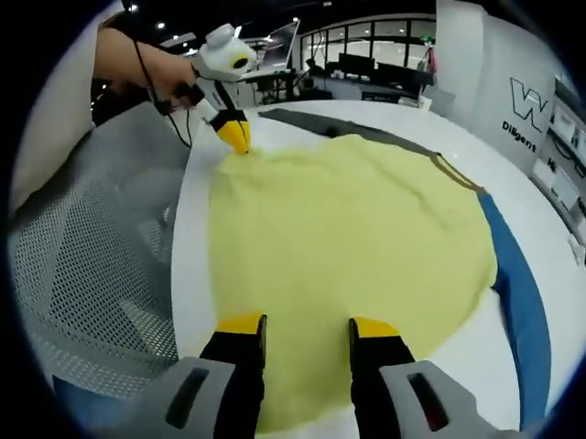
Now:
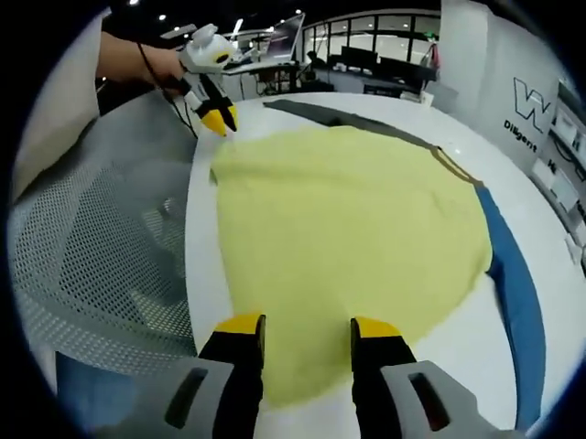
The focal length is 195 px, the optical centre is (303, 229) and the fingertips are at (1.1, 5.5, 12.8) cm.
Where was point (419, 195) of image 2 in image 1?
[421, 203]
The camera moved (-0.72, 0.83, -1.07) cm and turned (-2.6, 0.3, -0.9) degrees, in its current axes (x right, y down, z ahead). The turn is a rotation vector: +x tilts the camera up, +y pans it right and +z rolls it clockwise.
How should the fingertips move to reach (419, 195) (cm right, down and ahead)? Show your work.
Match in image 1: (421, 203)
Lens distortion: too large to triangulate
Depth: about 21.5 cm
Right of the camera: about 14.9 cm
Down from the camera: about -4.4 cm
Offset = (right, down, depth) - fingertips = (14.9, -4.4, 21.5) - (1.1, 5.5, 12.8) = (13.8, -9.9, 8.7) cm
Is that point where the fingertips would close? no
